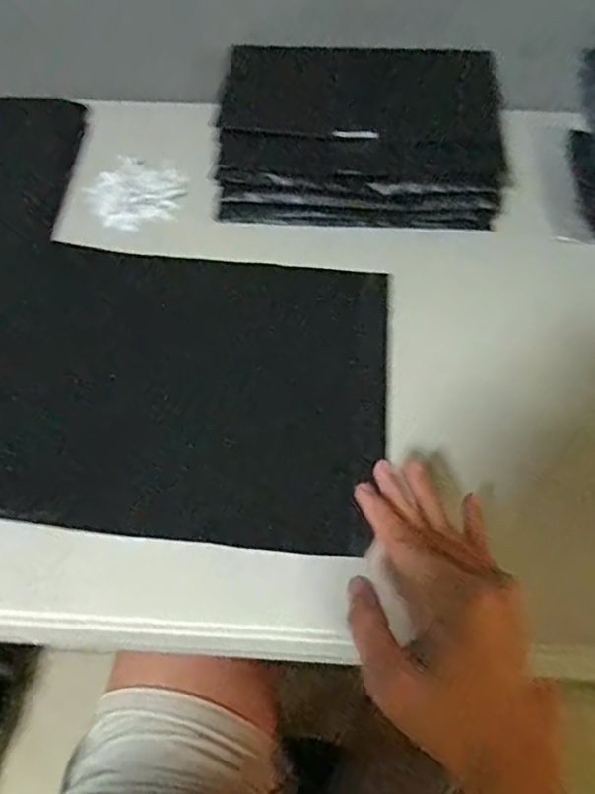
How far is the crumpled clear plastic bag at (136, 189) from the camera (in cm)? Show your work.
Endpoints: (83, 194), (187, 194)
Actual span ≈ 10.9 cm
Apparent span = 187 - 83 = 104 px
Focal length ≈ 590 px
Distance from the camera = focal length · actual span / apparent span = 590 · 10.9 / 104 = 61.8 cm
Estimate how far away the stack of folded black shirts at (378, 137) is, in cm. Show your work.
Endpoints: (217, 138), (504, 144)
Actual span ≈ 29.5 cm
Apparent span = √((504 - 217)² + (144 - 138)²) = 287 px
Distance from the camera = focal length · actual span / apparent span = 590 · 29.5 / 287 = 60.6 cm
